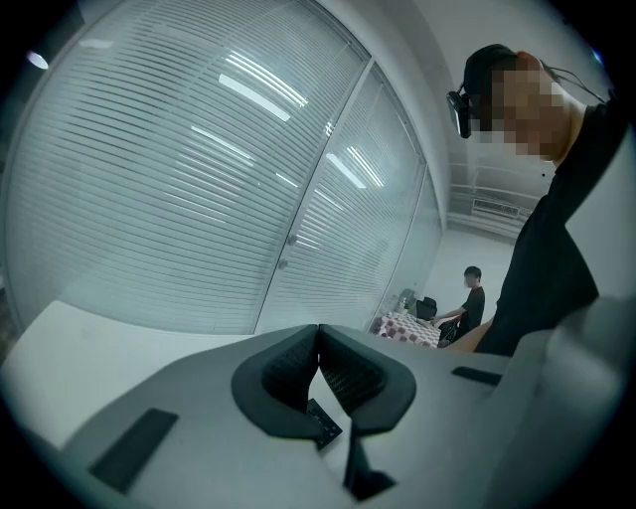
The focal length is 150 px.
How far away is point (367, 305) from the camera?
1.276 meters

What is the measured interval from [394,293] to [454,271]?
7.976 feet

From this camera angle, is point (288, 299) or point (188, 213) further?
point (288, 299)

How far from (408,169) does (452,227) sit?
9.750ft

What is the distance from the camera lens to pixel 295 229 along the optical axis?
0.590 m

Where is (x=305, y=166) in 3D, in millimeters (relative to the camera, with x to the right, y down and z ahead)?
(-51, -343, 541)

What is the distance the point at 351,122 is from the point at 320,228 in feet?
1.897

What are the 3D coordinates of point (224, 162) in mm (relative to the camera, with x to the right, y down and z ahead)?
(-287, -277, 370)

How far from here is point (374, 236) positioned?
1.003 meters

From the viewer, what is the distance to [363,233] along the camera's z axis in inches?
35.76

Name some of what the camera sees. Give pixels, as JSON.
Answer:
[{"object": "person", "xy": [471, 301]}]

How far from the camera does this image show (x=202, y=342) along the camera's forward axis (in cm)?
38.7

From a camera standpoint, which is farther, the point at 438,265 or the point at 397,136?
the point at 438,265

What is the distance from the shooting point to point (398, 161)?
981mm

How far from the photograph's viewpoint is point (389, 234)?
114.4 centimetres

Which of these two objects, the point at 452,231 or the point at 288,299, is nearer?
the point at 288,299

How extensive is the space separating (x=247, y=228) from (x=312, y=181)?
31.4cm

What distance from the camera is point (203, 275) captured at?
0.421m
